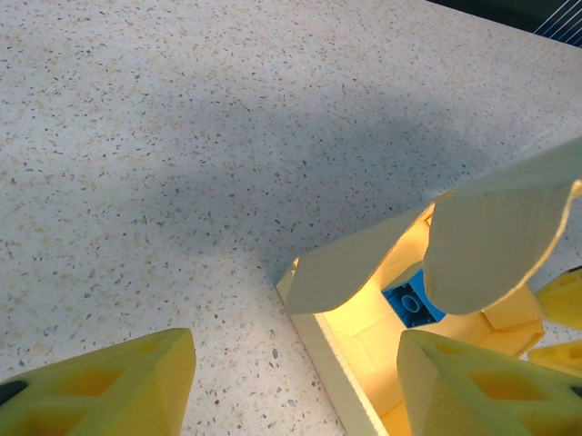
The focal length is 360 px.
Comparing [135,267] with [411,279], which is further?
[411,279]

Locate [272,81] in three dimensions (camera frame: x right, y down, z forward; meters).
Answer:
(-0.016, -0.117, 0.302)

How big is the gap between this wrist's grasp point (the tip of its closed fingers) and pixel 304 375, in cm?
13.3

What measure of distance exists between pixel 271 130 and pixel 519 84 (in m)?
0.364

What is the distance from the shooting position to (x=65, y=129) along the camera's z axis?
224 mm

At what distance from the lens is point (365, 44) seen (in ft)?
1.214

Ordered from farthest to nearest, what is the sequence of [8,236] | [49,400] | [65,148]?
[65,148] → [8,236] → [49,400]

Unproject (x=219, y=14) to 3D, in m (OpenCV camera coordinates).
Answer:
(-0.064, -0.181, 0.314)

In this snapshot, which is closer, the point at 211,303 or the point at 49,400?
the point at 49,400

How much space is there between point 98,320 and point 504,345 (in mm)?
260

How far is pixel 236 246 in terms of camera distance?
231 mm

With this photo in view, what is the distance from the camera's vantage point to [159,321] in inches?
7.77

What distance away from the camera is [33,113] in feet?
0.725

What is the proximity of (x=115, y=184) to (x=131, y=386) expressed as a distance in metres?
0.184

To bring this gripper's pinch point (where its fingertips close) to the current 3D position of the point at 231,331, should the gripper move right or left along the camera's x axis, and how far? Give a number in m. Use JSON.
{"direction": "left", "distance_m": 0.036}

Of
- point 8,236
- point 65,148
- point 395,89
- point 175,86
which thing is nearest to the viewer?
point 8,236

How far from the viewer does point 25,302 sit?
180 millimetres

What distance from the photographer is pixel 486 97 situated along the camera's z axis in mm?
408

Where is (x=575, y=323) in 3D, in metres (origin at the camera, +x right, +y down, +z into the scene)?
(0.195, 0.073, 0.240)

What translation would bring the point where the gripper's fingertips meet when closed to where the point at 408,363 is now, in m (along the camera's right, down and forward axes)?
(0.028, 0.002, -0.006)

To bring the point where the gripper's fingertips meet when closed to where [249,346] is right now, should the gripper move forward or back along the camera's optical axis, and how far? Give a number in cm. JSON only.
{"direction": "forward", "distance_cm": 11.5}

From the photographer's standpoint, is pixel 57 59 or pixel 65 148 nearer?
pixel 65 148

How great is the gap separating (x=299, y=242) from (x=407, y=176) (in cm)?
12.7

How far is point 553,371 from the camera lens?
6.8 centimetres

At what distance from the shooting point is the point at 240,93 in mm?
284

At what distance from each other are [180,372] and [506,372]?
71 mm
